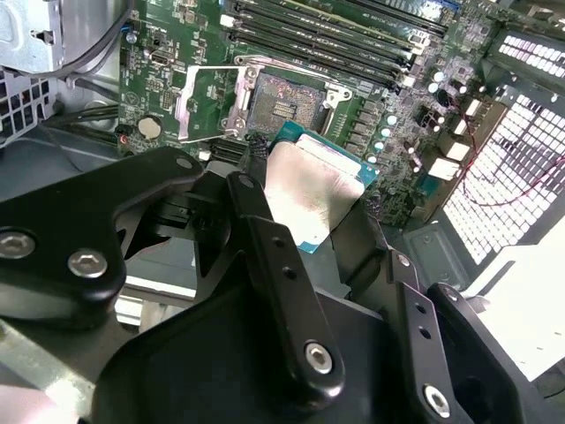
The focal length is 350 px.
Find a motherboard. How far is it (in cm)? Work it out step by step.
Pixel: (380, 75)
Endpoints: (119, 113), (485, 113)
Apparent span = 485 - 119 = 366 px
True span ≈ 31.7 cm
Distance from the camera = focal length * true span / apparent span = 350 * 31.7 / 366 = 30.3 cm
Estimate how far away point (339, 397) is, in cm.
6.4
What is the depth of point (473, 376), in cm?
9.0
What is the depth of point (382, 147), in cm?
32.8
